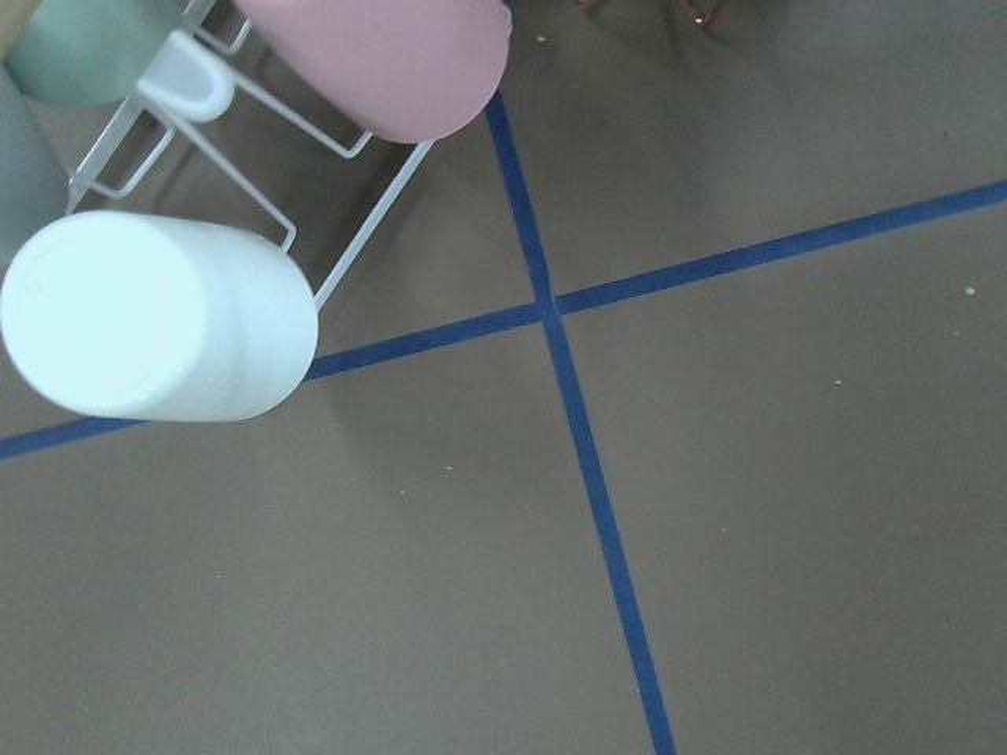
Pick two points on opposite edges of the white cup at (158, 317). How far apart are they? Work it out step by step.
Physical size ≈ 5.7 cm
Edge pixels: (149, 418), (167, 218)
Size in the image = √((167 − 149)² + (418 − 218)²) = 201 px
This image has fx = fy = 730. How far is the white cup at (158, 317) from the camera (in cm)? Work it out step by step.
Distance from the camera = focal length × physical size / size in the image = 730 × 5.7 / 201 = 20.7 cm
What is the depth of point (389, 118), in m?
0.27
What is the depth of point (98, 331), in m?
0.19
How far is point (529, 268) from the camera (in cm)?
35.2
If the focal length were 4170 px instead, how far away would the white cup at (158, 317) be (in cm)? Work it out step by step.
Distance from the camera = focal length × physical size / size in the image = 4170 × 5.7 / 201 = 118.3 cm
